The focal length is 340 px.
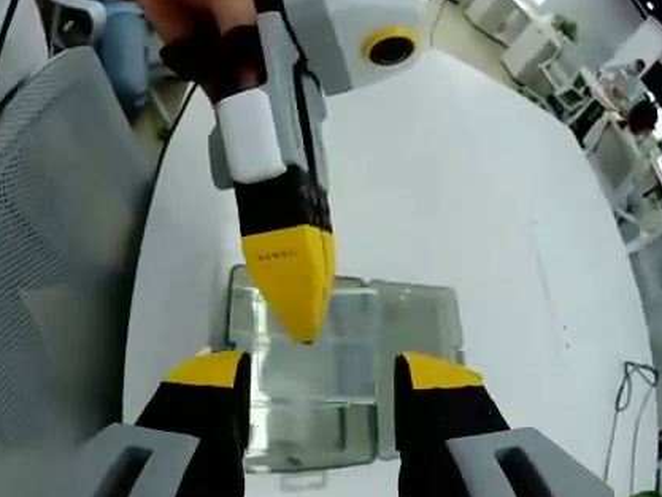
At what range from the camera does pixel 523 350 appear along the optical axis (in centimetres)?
39.7

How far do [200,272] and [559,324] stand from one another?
531 mm

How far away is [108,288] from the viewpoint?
0.822 feet

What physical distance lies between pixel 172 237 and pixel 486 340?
37.3 cm

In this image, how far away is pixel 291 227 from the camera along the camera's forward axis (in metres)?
0.116

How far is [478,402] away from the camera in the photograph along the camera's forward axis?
7.5 cm

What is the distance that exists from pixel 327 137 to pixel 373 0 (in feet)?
1.015

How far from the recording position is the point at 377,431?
24.2cm

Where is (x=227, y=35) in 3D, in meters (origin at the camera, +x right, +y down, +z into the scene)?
(-0.040, -0.081, 0.106)

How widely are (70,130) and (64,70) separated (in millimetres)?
46

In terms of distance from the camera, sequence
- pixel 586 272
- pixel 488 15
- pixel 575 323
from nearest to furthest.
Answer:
1. pixel 575 323
2. pixel 586 272
3. pixel 488 15

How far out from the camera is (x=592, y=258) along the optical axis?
603 mm

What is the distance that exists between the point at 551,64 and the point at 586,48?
2818 millimetres

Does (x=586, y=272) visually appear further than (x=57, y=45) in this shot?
No

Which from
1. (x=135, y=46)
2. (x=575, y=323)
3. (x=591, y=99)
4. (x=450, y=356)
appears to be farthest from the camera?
(x=591, y=99)

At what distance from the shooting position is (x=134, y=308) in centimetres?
24.5

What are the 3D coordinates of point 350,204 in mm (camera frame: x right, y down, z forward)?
(22, -51, 382)

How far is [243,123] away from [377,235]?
28.5 centimetres

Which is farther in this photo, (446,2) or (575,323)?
(446,2)

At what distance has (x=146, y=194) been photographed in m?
0.293

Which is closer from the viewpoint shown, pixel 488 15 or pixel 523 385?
pixel 523 385

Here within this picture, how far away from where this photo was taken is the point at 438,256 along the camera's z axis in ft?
1.322

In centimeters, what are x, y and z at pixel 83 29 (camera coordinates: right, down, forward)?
(-73.7, -61.6, 62.6)
